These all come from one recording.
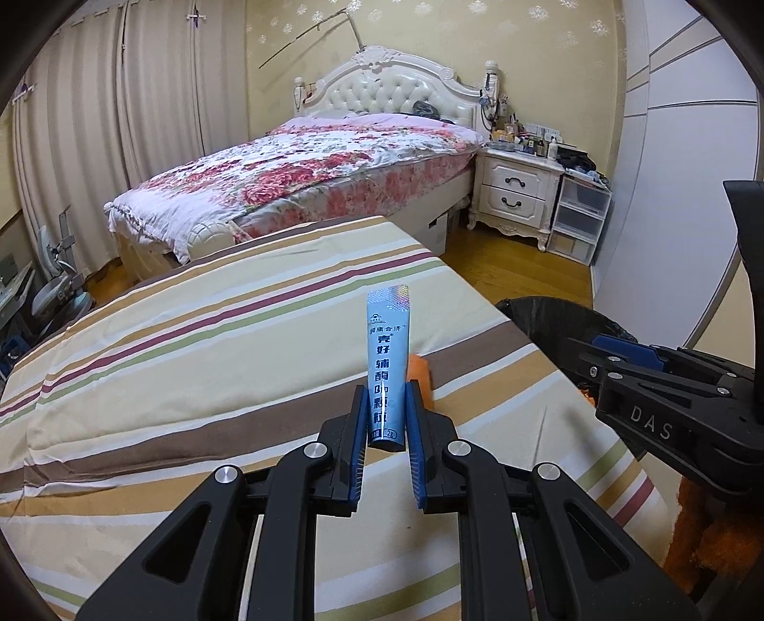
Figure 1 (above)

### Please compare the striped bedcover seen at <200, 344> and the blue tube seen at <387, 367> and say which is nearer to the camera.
the blue tube

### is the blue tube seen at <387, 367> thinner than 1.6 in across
yep

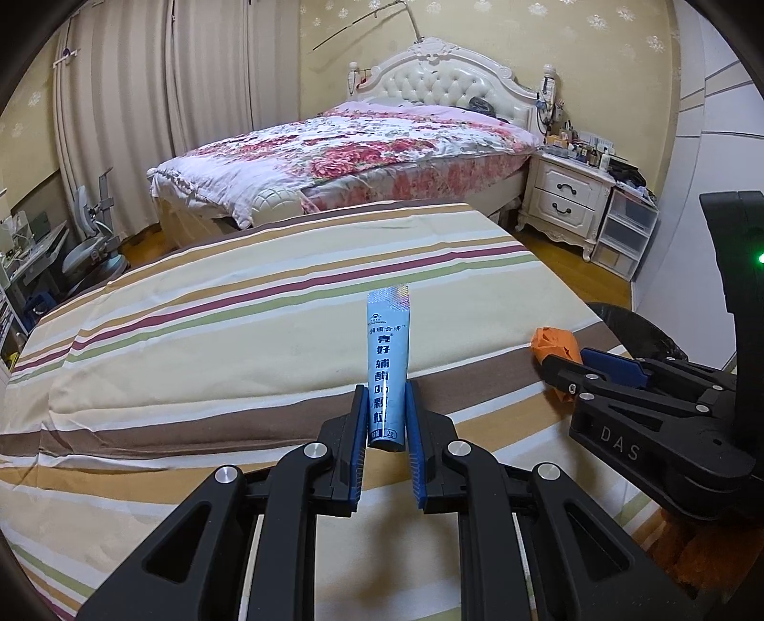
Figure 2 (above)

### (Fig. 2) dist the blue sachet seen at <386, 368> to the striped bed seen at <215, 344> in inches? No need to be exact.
around 6 in

